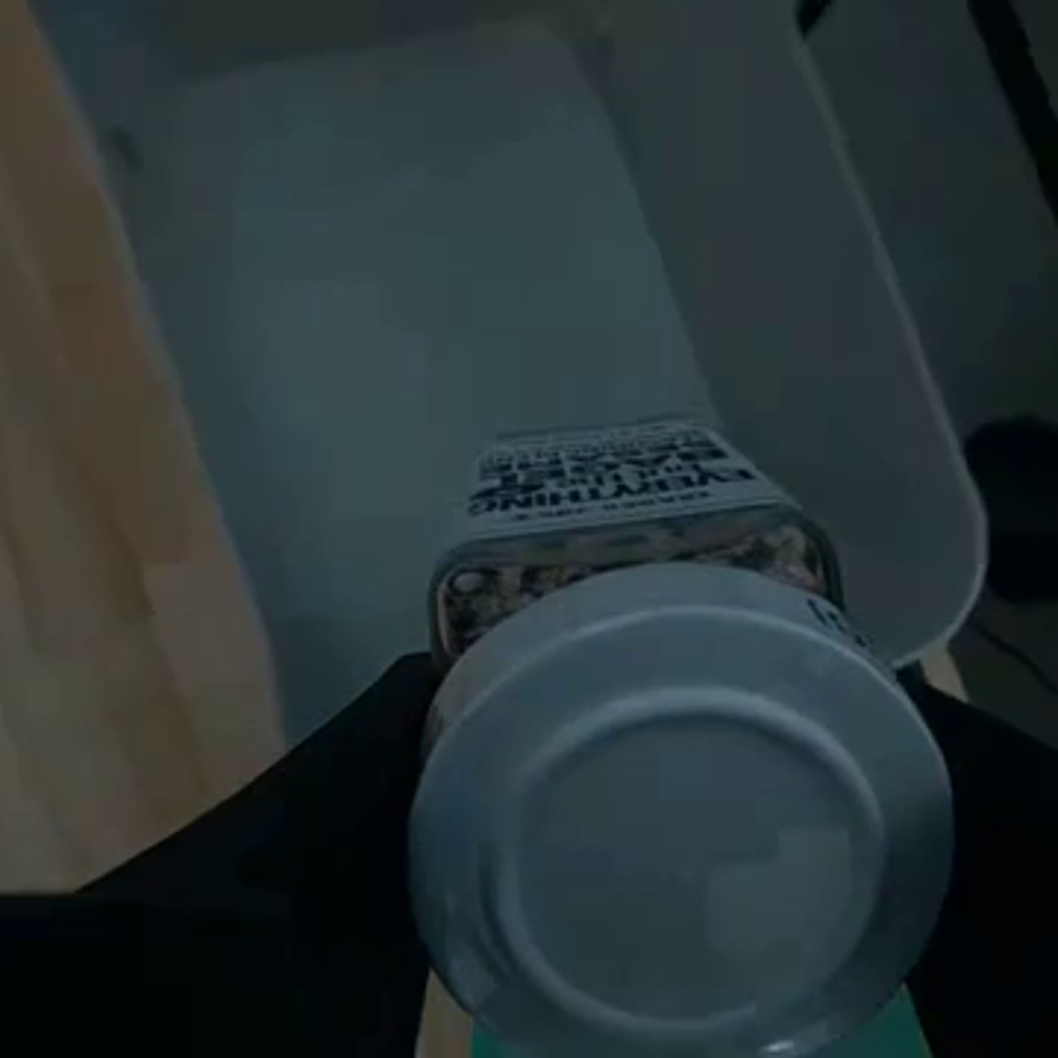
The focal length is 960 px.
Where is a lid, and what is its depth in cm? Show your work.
Position in the image: (680, 818)
Opposite edges: (415, 808), (947, 808)
Size in pixels = 947 - 415 = 532 px
Actual size ≈ 4.2 cm
Distance = focal length * actual size / size in pixels = 960 * 4.2 / 532 = 7.6 cm
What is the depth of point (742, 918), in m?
0.076
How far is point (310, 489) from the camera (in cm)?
23.6
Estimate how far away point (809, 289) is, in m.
0.213
